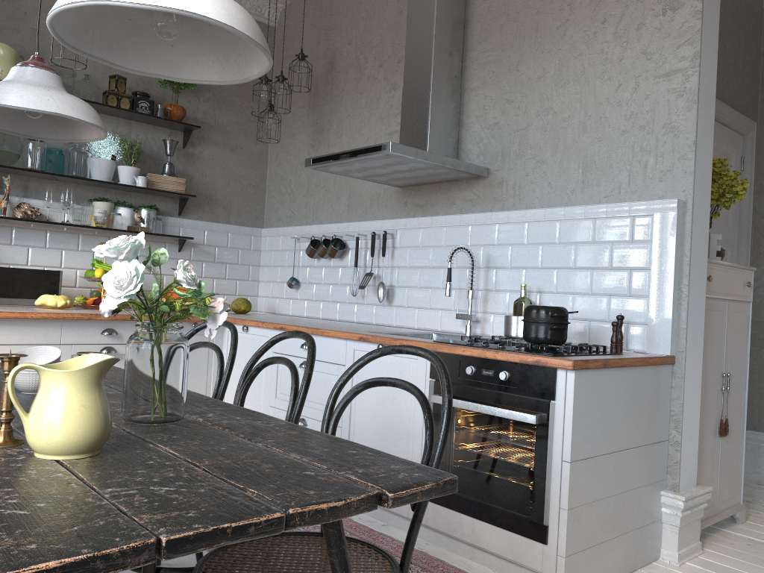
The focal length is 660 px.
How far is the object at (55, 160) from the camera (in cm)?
415.0
